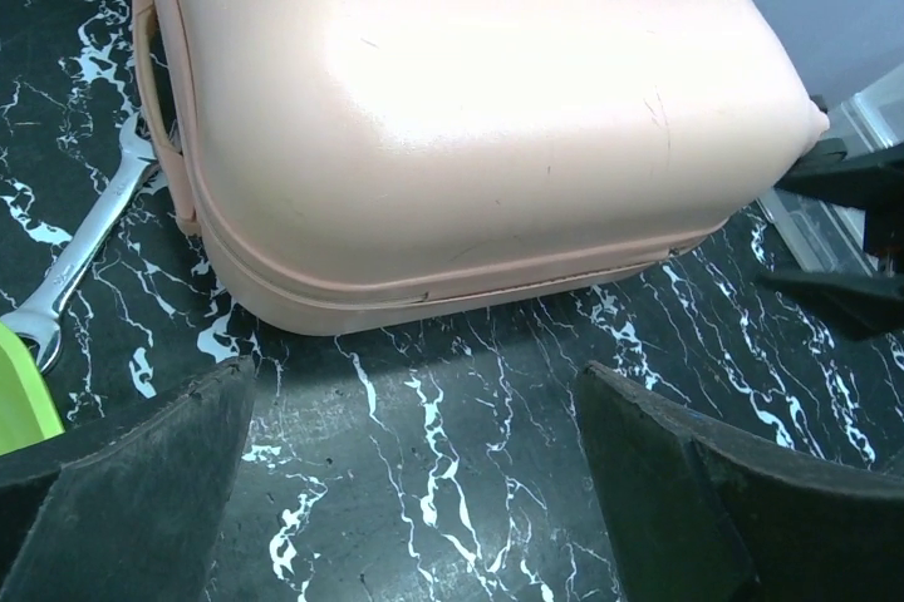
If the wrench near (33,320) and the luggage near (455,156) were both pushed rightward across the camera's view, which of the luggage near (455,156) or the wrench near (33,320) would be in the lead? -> the luggage
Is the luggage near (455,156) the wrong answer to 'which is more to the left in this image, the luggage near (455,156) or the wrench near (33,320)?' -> yes
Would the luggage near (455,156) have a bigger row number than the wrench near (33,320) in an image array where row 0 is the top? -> no
